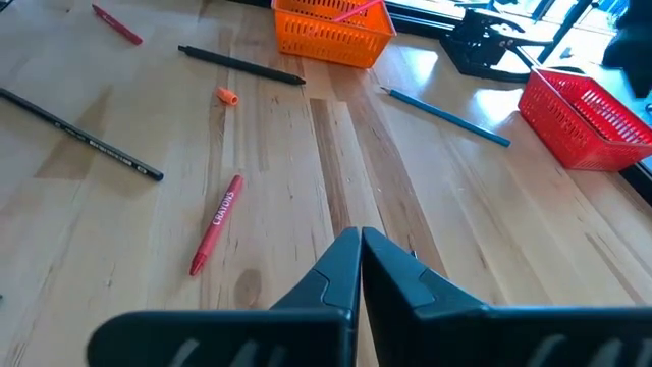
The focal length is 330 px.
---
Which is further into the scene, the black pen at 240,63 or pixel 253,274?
the black pen at 240,63
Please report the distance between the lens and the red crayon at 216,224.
228 millimetres
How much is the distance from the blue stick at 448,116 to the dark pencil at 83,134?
369 millimetres
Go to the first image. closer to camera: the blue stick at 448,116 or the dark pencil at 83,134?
the dark pencil
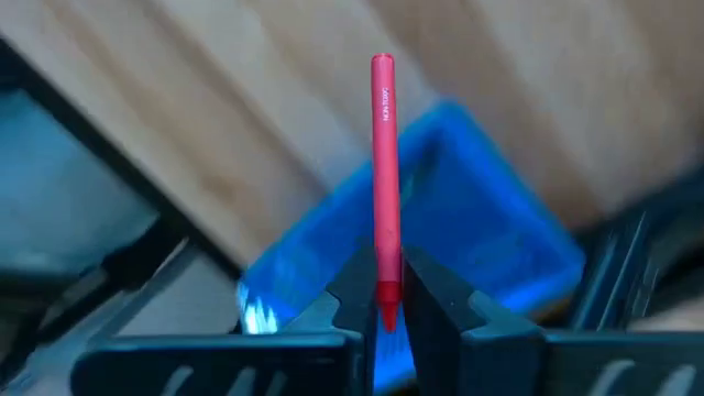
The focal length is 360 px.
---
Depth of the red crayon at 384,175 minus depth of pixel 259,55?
-105 millimetres
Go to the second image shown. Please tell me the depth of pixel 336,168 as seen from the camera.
232 millimetres
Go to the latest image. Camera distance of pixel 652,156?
205 millimetres
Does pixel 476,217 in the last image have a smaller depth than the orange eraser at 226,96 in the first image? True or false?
true
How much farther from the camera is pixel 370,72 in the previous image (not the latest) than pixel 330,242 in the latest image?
190 millimetres
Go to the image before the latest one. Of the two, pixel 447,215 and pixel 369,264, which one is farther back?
pixel 447,215
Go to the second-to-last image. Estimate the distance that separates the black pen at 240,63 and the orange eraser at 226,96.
65 millimetres
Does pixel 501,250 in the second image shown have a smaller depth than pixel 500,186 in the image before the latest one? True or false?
true
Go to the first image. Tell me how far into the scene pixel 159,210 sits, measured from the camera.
232 millimetres
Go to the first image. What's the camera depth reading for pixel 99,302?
186 millimetres
